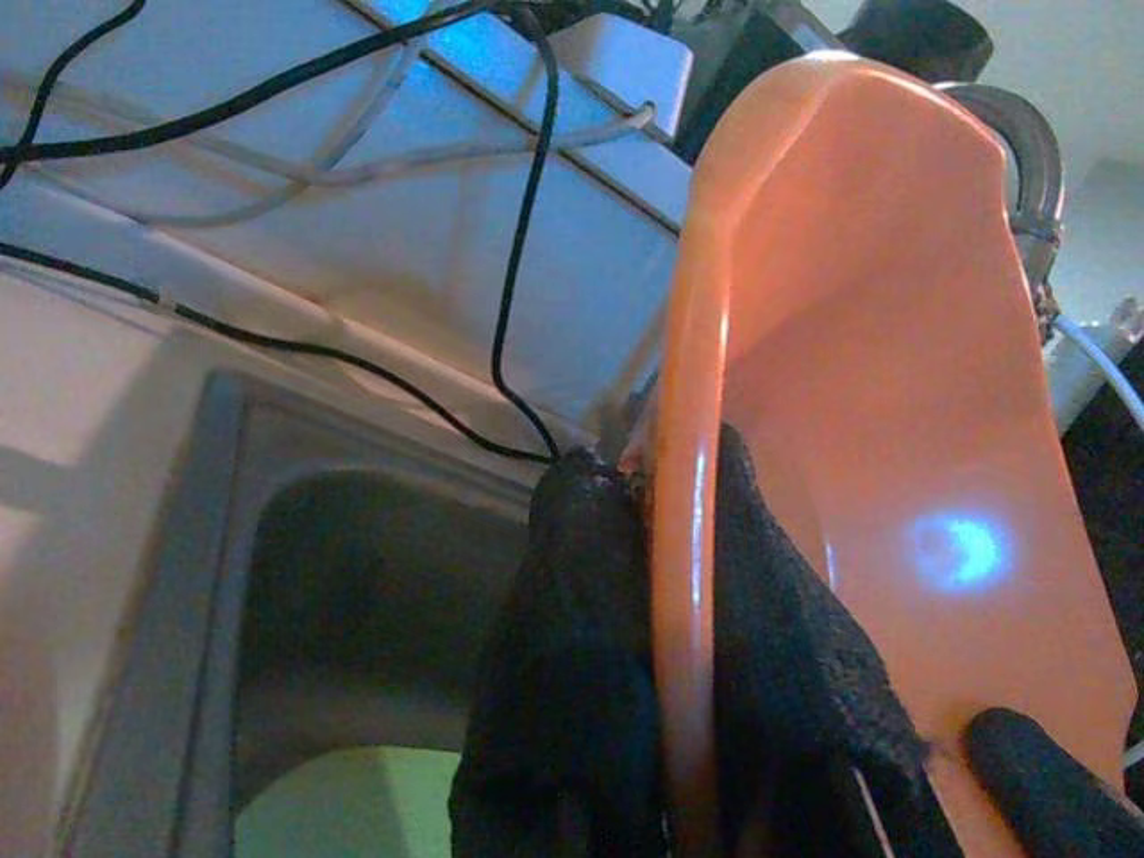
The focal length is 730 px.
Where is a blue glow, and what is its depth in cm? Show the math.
Position in the image: (958, 549)
Edges: (914, 553), (1007, 553)
Span in the image = 1007 − 914 = 93 px
Physical span ≈ 2.6 cm
Depth = focal length × physical span / span in the image = 730 × 2.6 / 93 = 20.4 cm
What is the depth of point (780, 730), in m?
0.056
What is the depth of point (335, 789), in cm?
35.9
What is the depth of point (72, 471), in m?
0.262
